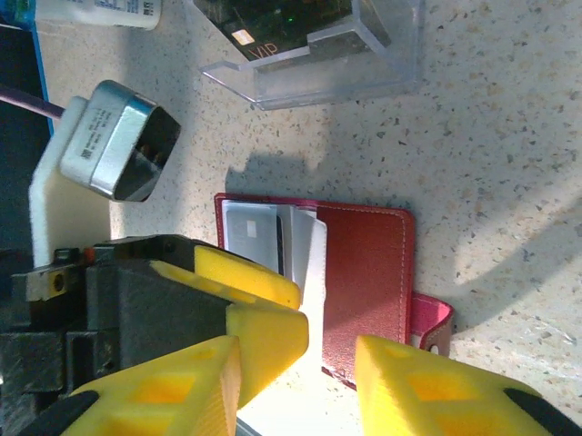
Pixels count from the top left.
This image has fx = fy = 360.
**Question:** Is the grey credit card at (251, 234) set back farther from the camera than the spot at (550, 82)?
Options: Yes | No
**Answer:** Yes

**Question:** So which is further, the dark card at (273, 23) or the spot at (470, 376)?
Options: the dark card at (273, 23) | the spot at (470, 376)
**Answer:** the dark card at (273, 23)

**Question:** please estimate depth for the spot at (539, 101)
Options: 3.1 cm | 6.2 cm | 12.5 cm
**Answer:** 12.5 cm

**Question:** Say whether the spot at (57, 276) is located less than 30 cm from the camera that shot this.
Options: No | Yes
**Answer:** Yes

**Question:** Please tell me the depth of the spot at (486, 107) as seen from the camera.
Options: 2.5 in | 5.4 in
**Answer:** 5.4 in

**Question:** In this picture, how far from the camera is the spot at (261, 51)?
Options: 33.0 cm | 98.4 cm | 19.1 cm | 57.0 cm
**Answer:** 19.1 cm

